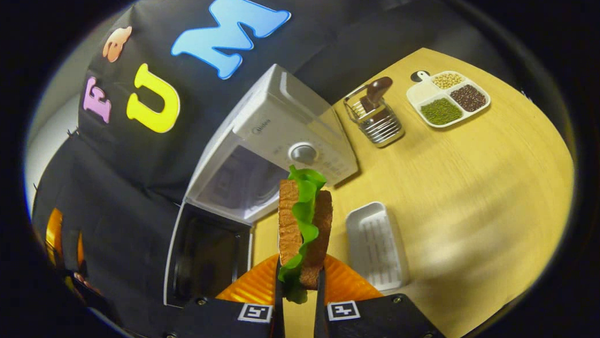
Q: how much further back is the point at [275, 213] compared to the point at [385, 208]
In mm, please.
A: Roughly 266 mm.
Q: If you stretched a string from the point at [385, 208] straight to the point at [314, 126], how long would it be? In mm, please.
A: Roughly 178 mm.
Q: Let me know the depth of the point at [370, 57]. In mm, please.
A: Roughly 443 mm.
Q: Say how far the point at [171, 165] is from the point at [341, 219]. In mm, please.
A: Roughly 788 mm.
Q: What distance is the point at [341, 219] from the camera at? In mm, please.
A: Roughly 333 mm.
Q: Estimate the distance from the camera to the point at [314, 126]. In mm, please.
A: Roughly 278 mm.
